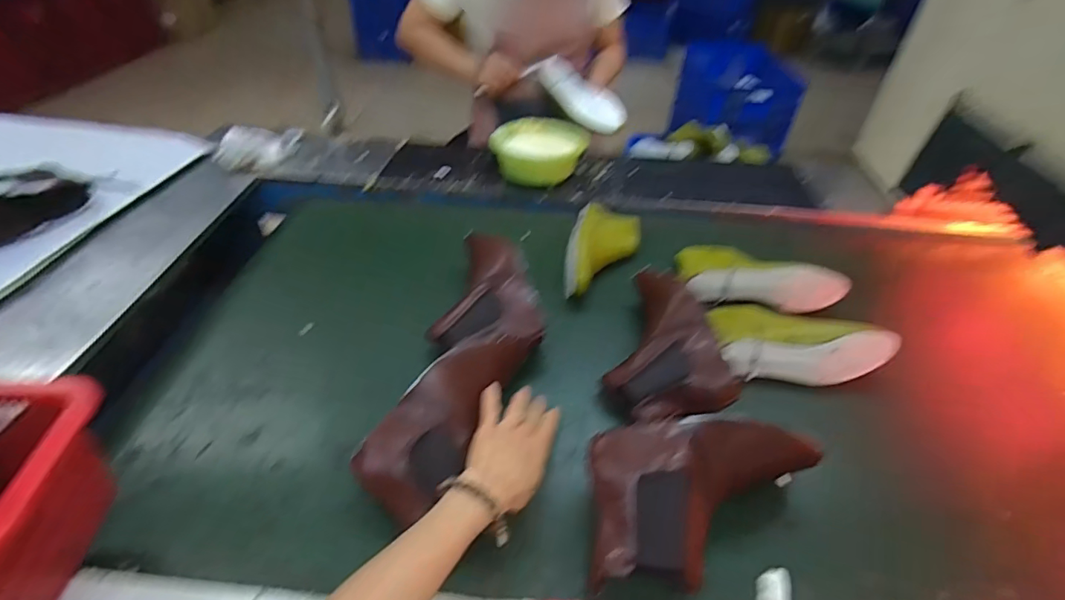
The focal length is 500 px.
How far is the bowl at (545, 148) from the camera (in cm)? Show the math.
Endpoints: (488, 142), (589, 142)
True span ≈ 21.9 cm
Apparent span = 589 - 488 = 101 px
Distance = focal length × true span / apparent span = 500 × 21.9 / 101 = 108.4 cm
